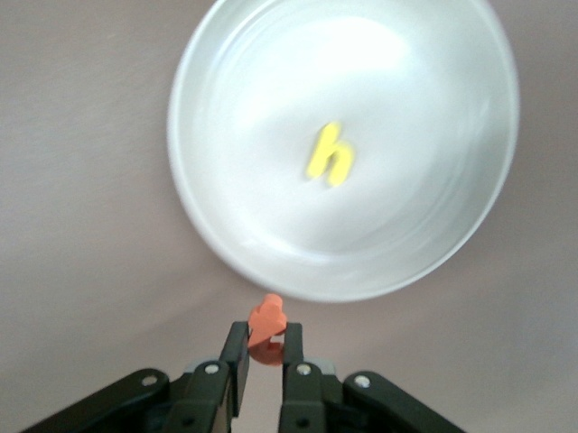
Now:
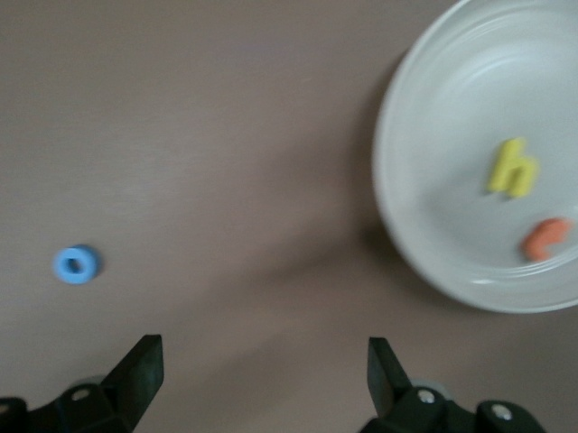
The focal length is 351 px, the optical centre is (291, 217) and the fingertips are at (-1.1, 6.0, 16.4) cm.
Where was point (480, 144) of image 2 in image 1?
[298, 127]
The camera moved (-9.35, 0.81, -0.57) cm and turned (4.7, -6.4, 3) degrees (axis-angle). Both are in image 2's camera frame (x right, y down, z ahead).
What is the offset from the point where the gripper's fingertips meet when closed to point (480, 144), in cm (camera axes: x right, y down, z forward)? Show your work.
Same point in image 1: (298, 127)
Lens distortion: small
With the camera's turn undone = (298, 127) rotated by (-4.7, 6.4, -3) degrees = (333, 155)
Shift in x = 333 - 480 = -147 px
Pixels from centre = 333 - 291 = 42 px
Depth = (focal length · move right - pixels from centre · move ahead) / shift = (351 · (-9.35) - 42 · (-0.57)) / (-147) = (-3281.85 - (-23.94)) / (-147) = -3257.91 / (-147) = 22.2 cm
Right of the camera ≈ 12.1 cm
Down from the camera ≈ -4.7 cm
From the fingertips = (right, down, depth) - fingertips = (12.1, -4.7, 22.2) - (-1.1, 6.0, 16.4) = (13.2, -10.7, 5.8) cm
Between the fingers? no
